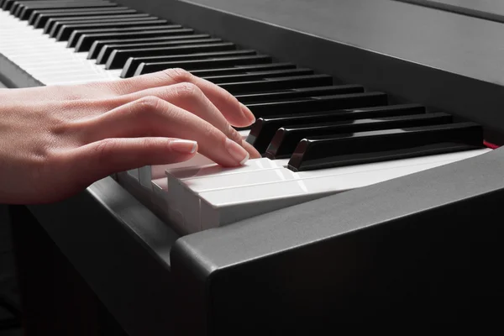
From this vantage point, how far off is pixel (389, 73)?
Approx. 593 millimeters
For this image, determine the depth of the black piano key located at (384, 146).
Approx. 526 millimeters
From the camera, how far is pixel (252, 259)?
Approx. 417 millimeters
Is pixel (128, 145) at less than 800 millimeters from the camera? (yes/no)
Yes
From this vantage point, how far off is pixel (96, 170)?
Approx. 499 millimeters
